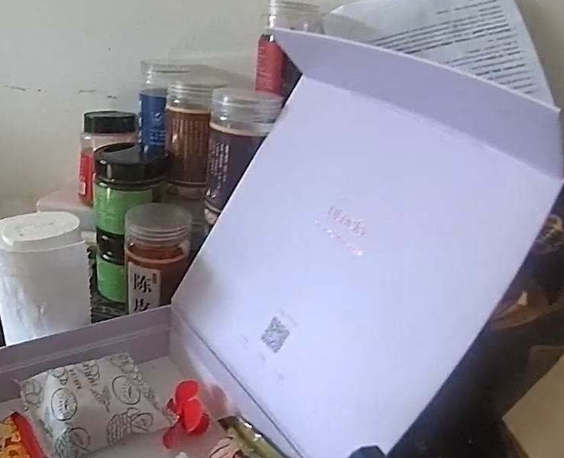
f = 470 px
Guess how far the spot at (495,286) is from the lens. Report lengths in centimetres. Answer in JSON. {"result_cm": 24}
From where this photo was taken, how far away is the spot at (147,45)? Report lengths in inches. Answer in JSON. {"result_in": 20}
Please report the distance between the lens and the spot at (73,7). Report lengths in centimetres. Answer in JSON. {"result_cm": 49}
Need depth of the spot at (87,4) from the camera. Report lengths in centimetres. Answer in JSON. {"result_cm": 49}
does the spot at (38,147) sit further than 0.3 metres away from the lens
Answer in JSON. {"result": true}
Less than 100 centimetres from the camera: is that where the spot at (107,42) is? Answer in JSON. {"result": true}
